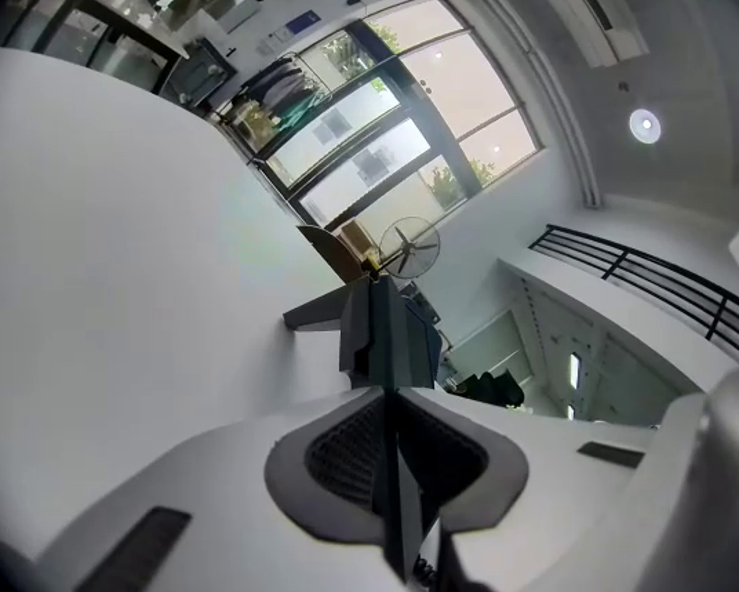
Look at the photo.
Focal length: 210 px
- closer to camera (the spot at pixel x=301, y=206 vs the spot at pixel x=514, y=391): the spot at pixel x=514, y=391
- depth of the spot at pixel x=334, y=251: 1.0 m
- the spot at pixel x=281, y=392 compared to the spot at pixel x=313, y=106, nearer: the spot at pixel x=281, y=392
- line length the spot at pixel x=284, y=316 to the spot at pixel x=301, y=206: 3.3 m
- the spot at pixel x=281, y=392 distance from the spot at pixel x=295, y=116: 3.2 m
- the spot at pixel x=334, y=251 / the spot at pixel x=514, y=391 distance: 1.6 m
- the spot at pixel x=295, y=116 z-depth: 2.1 m
